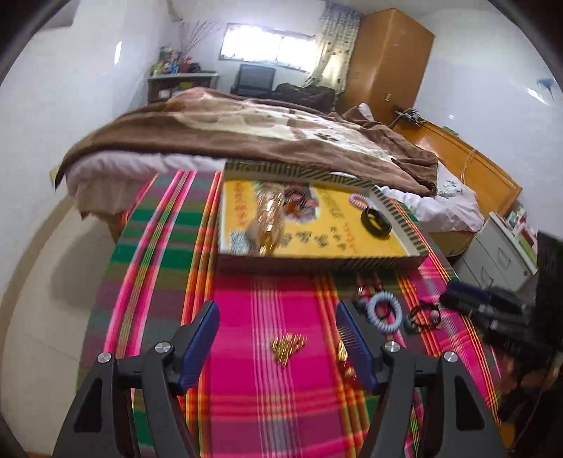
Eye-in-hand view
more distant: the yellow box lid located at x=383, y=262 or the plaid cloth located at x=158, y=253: yellow box lid
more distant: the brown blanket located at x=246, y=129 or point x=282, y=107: point x=282, y=107
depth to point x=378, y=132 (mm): 1409
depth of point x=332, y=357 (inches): 7.5
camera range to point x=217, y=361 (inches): 6.5
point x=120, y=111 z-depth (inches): 47.3
